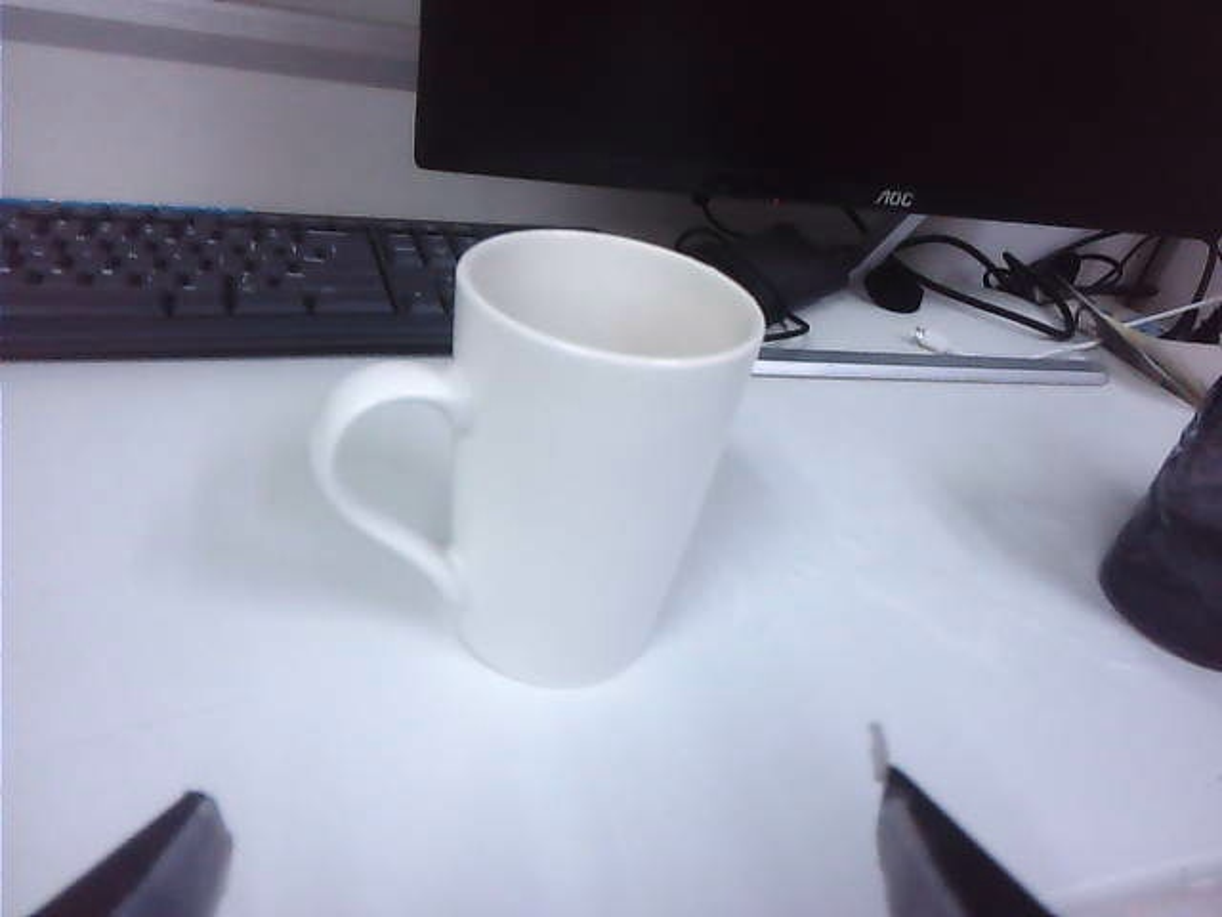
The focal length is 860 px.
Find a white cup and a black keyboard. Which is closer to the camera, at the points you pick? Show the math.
White cup: pixel (592, 386), depth ≈ 20.8 cm
Black keyboard: pixel (100, 277), depth ≈ 38.9 cm
Comparison: 20.8 < 38.9
Answer: white cup
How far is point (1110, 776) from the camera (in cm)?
29.2
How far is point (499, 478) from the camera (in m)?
0.234
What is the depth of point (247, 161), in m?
0.558
